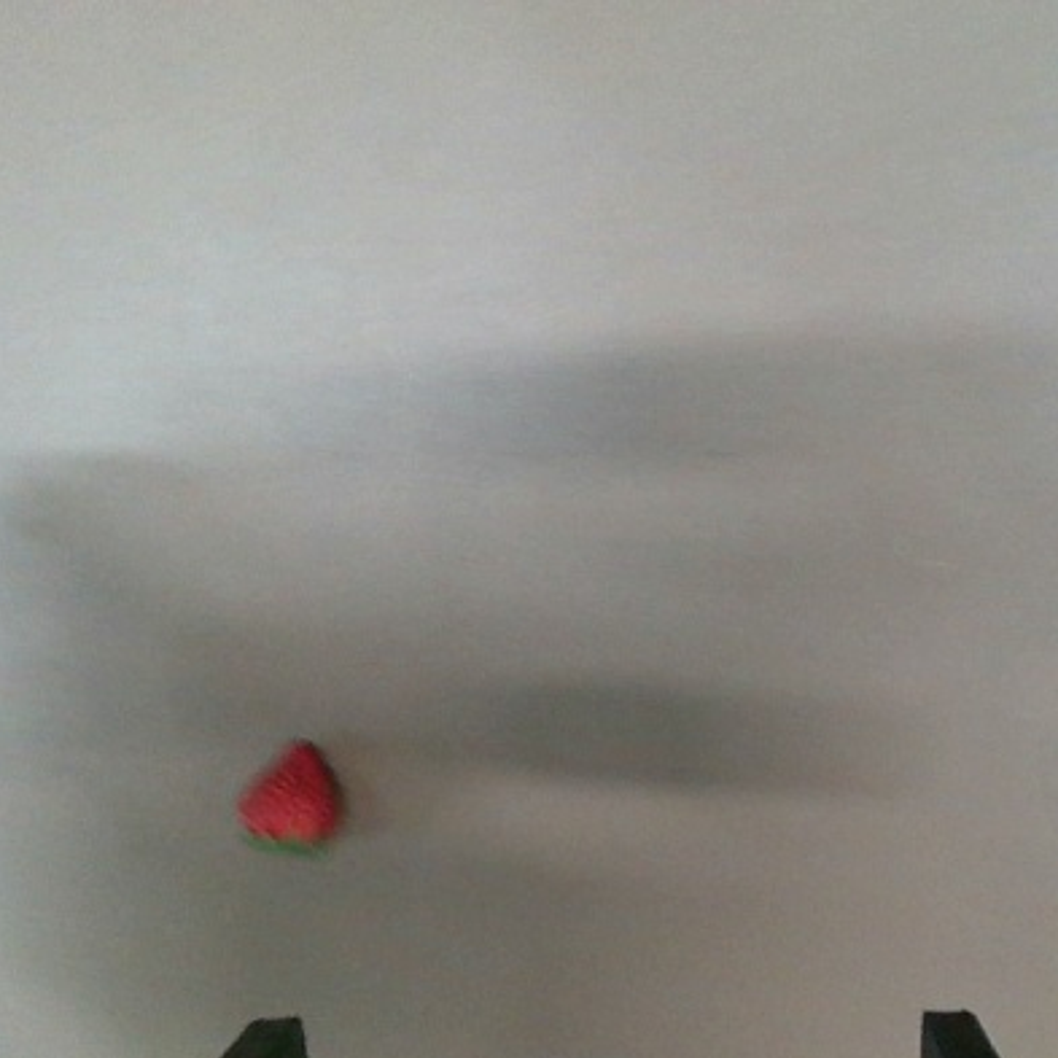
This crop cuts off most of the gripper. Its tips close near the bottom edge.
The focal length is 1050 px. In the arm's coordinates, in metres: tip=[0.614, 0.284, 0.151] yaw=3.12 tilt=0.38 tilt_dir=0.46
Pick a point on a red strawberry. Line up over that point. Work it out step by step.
Red strawberry: pixel (292, 806)
Going straight down, the gripper lands at: (821, 708)
Gap right in the picture ≈ -0.185 m
Gap up in the picture ≈ -0.053 m
Picture right, in the arm's axes = (cos(yaw), sin(yaw)) = (cos(3.12), sin(3.12)) = (-1.000, 0.022)
Picture up, in the arm's axes = (-sin(yaw), cos(yaw)) = (-0.022, -1.000)
Move = gap right × picture right + gap up × picture up = -0.185 × (-1.000, 0.022) + (-0.053) × (-0.022, -1.000) = (0.186, 0.049) m
New position = tip + move = (0.614, 0.284) + (0.186, 0.049) = (0.800, 0.333) m
Distance to move = √(0.186² + 0.049²) = 0.192 m
Lined up to begin with (within 0.02 m)? 0.192 ≥ 0.02, so no
